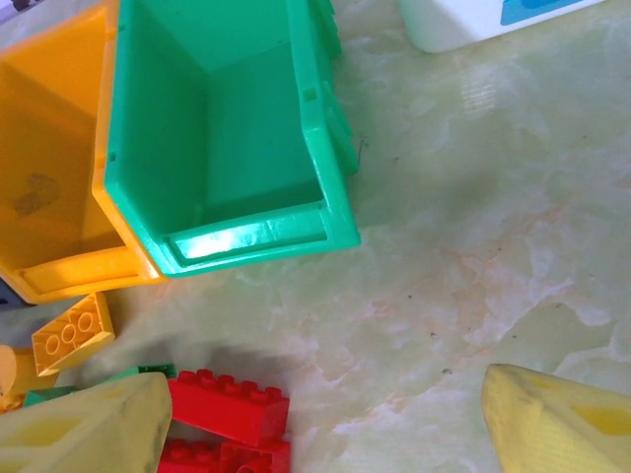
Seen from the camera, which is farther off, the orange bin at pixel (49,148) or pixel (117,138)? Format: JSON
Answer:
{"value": "orange bin at pixel (49,148)"}
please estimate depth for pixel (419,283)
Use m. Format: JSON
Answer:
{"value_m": 0.209}
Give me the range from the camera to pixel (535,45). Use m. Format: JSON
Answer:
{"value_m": 0.217}
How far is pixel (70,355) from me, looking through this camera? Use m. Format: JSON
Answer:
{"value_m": 0.256}
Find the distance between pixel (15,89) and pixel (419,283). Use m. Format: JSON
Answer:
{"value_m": 0.314}
